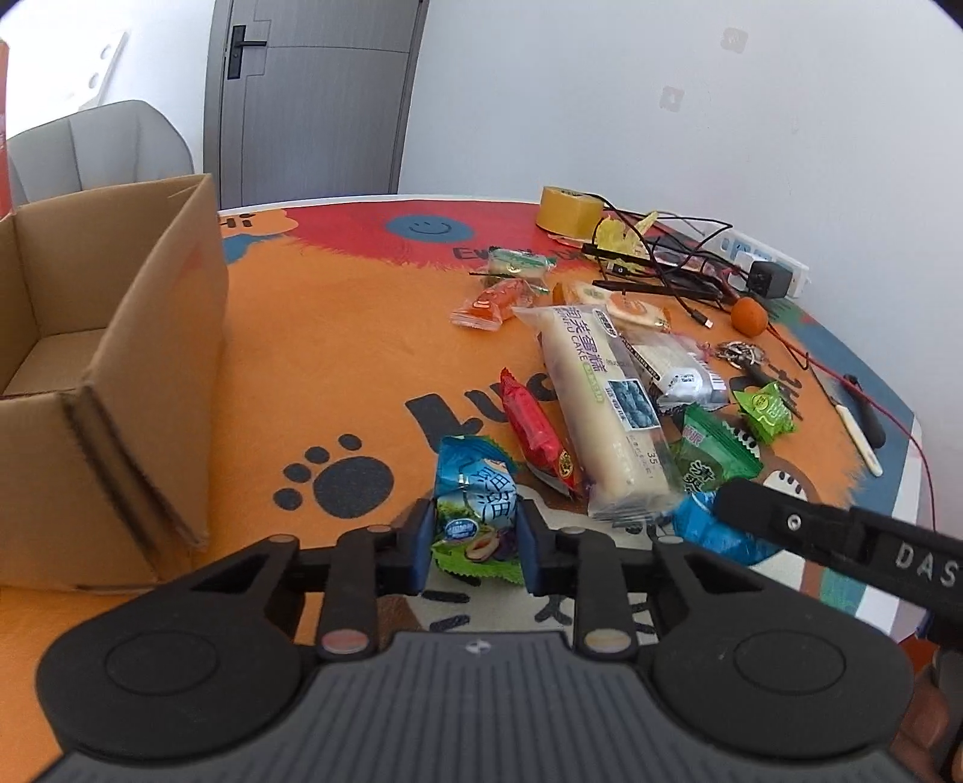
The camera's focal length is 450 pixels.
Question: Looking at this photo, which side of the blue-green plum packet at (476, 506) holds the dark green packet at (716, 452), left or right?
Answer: right

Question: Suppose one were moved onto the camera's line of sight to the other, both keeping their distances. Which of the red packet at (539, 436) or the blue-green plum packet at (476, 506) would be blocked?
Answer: the red packet

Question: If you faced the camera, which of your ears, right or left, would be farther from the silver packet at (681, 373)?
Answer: right

